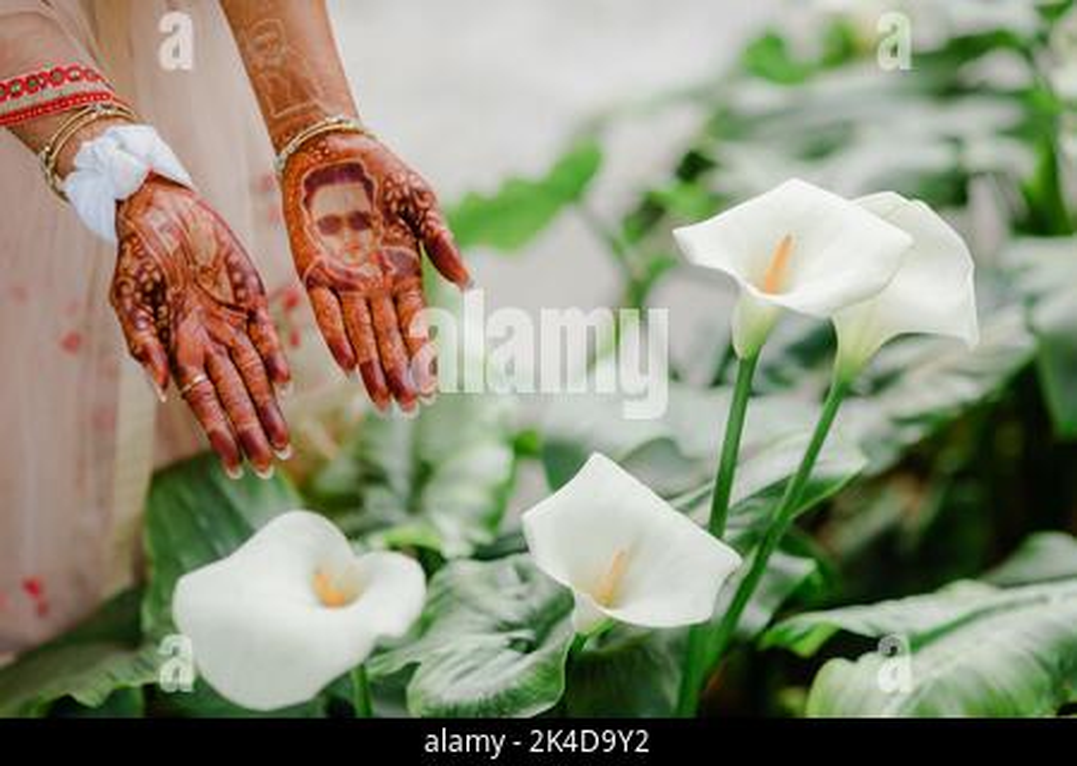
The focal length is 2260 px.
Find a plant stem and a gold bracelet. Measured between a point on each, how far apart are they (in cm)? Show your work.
Plant stem: pixel (719, 515), depth: about 126.0 cm
Gold bracelet: pixel (319, 132), depth: about 124.0 cm
Gap across the image: about 30.6 cm
Depth gap = 126.0 - 124.0 = 2.0 cm
Straight-line distance = sqrt(gap across the image^2 + depth gap^2) = sqrt(30.6^2 + 2.0^2) = 30.7 cm
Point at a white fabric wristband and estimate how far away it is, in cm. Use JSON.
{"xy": [118, 173], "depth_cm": 120.6}
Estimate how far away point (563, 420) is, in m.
1.370
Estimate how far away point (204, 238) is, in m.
1.226
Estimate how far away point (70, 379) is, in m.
1.344
